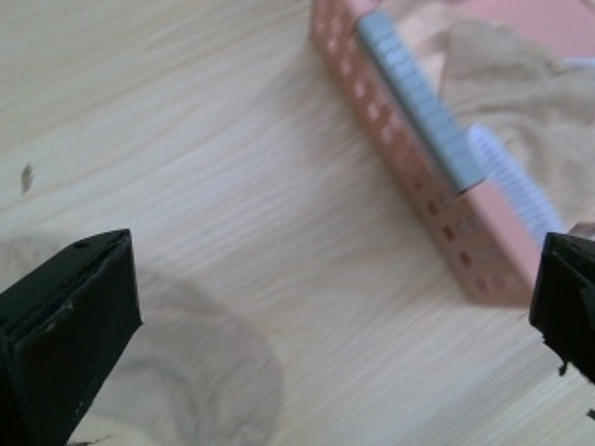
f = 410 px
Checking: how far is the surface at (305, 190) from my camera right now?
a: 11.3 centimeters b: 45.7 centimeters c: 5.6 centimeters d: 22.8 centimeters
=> d
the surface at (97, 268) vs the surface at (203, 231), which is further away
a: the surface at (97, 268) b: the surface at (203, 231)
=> b
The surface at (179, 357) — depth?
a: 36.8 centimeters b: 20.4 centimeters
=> b
